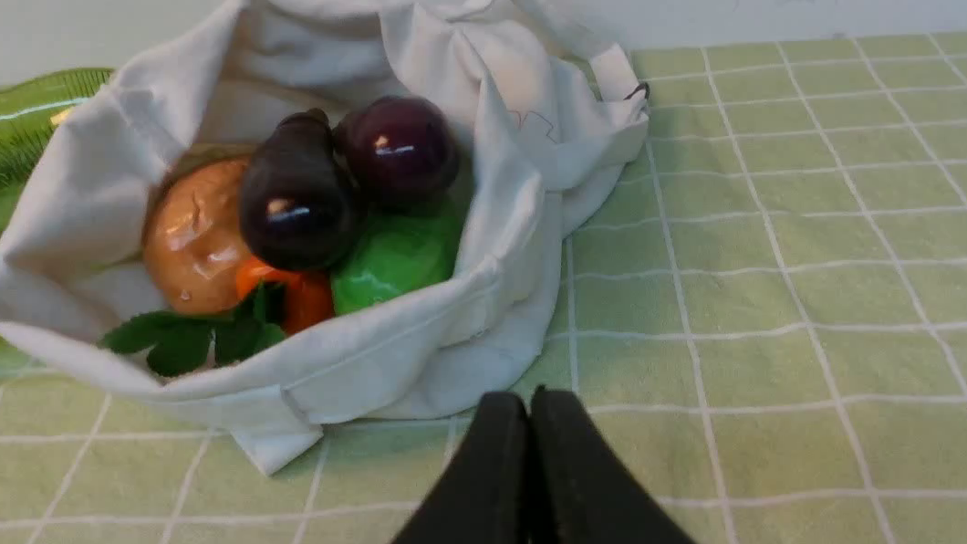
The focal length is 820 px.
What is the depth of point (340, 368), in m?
0.284
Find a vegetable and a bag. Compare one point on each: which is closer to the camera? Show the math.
Vegetable: pixel (304, 208), depth ≈ 29.3 cm
Bag: pixel (299, 48), depth ≈ 38.7 cm
Depths: 29.3 < 38.7
Closer: vegetable
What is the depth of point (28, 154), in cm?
47.2
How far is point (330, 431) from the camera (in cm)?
32.7
